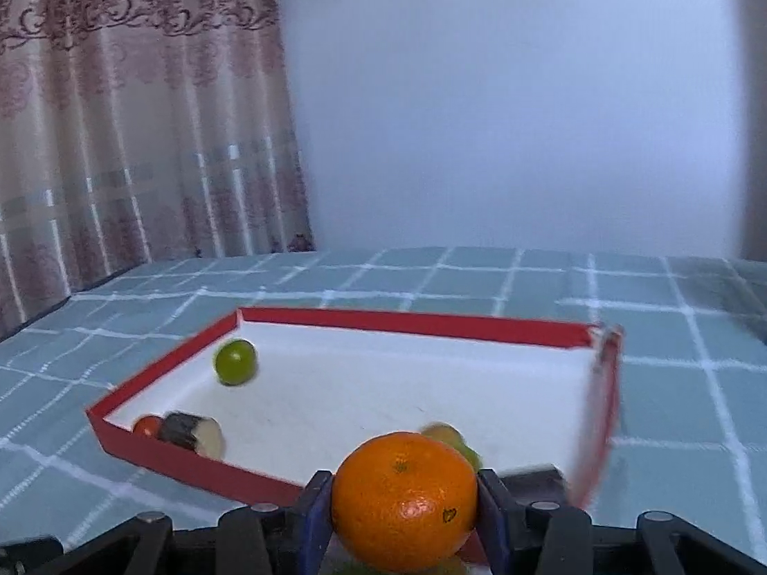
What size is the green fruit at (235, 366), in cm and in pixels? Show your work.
True size ~ 3.5 cm
Opposite edges: (235, 339), (235, 386)
Size in the image = 386 - 339 = 47 px
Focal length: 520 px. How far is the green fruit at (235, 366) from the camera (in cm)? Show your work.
Distance from the camera = focal length * true size / size in the image = 520 * 3.5 / 47 = 38.7 cm
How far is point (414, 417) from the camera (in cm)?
32.2
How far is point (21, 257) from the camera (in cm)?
86.4
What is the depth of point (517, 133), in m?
0.997
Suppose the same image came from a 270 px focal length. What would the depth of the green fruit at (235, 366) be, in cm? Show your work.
Distance from the camera = focal length * true size / size in the image = 270 * 3.5 / 47 = 20.1 cm
